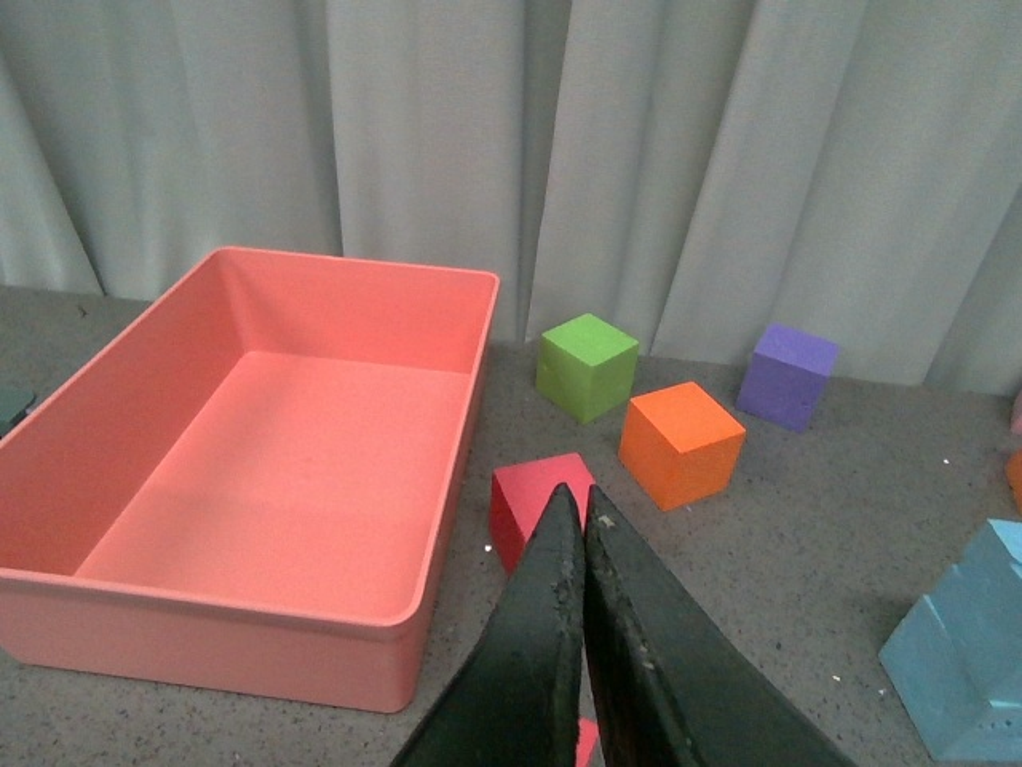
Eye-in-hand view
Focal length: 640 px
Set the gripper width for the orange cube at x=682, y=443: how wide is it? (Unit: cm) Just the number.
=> 8.3
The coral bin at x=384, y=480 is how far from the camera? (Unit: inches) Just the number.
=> 18.8
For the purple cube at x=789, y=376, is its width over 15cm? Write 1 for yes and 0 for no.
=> 0
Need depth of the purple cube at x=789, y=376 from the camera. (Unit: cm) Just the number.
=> 53.7
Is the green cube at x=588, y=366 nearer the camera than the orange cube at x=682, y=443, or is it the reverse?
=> orange cube
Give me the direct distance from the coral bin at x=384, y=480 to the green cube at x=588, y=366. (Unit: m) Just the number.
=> 0.185
